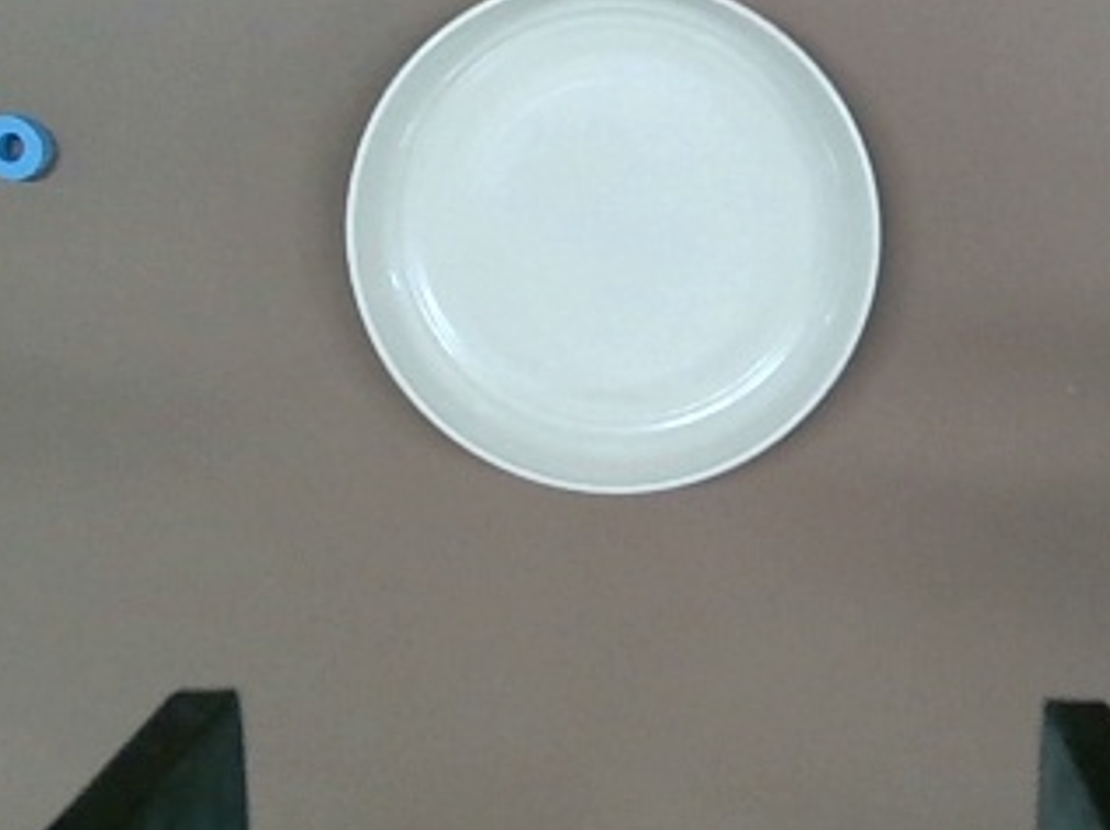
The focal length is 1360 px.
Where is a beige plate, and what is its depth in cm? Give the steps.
Position in the image: (614, 236)
Edges: (344, 232), (880, 232)
Size in the image = 880 - 344 = 536 px
Actual size ~ 20.1 cm
Distance from the camera = focal length * actual size / size in the image = 1360 * 20.1 / 536 = 51.0 cm
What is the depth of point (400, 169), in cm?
51.2
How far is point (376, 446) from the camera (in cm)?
54.8
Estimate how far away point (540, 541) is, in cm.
55.5
